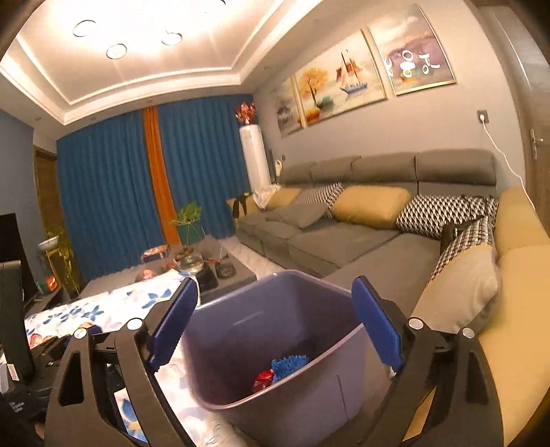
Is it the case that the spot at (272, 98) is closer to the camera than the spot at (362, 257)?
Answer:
No.
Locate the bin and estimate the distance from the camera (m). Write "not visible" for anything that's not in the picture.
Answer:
(240, 330), 0.37 m
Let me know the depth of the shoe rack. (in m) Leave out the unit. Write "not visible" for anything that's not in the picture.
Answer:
not visible
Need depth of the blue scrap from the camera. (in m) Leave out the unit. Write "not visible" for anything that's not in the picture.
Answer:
0.31
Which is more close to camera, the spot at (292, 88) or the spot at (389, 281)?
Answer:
spot at (389, 281)
